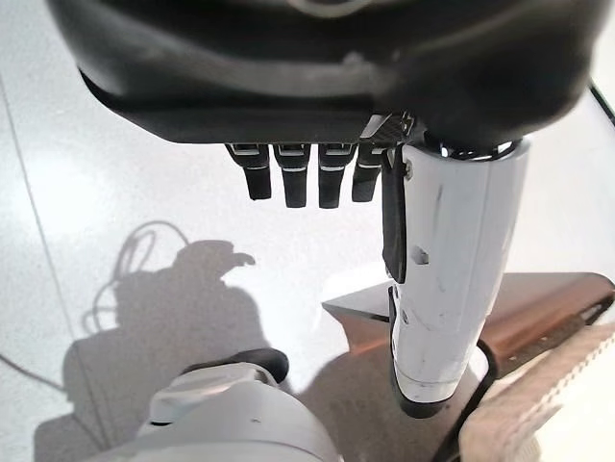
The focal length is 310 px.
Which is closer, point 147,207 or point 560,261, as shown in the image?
point 147,207

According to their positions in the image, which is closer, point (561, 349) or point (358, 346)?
point (561, 349)

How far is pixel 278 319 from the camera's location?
1.946ft

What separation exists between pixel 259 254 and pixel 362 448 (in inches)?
16.24

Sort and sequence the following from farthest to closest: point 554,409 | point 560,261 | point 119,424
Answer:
1. point 560,261
2. point 119,424
3. point 554,409

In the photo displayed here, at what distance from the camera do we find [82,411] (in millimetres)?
465

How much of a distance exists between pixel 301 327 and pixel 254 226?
0.717 ft

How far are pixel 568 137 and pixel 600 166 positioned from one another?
0.157 metres

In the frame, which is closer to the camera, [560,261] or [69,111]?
[69,111]

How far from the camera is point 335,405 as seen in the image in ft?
1.930

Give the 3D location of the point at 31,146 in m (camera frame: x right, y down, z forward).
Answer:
(-0.486, -0.135, 0.531)

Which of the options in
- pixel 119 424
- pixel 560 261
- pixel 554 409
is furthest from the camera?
pixel 560 261

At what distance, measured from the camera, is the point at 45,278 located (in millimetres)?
491

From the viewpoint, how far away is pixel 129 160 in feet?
1.897

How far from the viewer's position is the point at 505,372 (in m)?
0.305

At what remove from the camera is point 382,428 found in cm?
60.6

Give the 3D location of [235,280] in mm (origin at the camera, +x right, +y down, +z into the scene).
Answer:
(-149, 103, 585)

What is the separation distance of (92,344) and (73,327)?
39 millimetres

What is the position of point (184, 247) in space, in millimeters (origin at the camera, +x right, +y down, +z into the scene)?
(-238, 40, 570)

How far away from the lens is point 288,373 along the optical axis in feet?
1.888

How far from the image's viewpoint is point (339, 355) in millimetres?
614

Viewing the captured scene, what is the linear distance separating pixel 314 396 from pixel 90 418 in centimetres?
35.6

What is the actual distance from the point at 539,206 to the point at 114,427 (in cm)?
112.6
